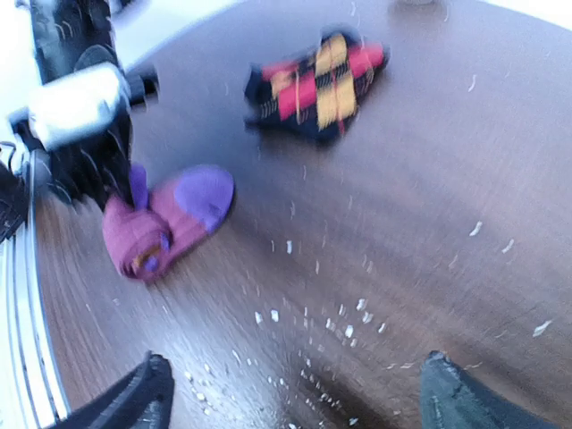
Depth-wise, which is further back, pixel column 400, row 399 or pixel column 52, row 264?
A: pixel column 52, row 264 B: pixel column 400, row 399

A

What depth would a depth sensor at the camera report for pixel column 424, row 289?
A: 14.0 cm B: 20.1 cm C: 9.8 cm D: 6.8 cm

A

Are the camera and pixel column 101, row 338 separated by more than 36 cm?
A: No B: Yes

A

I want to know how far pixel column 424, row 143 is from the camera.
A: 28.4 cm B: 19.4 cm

B

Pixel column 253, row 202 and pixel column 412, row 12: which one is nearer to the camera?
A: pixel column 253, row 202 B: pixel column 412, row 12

A

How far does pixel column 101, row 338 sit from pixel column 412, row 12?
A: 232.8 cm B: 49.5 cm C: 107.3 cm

B

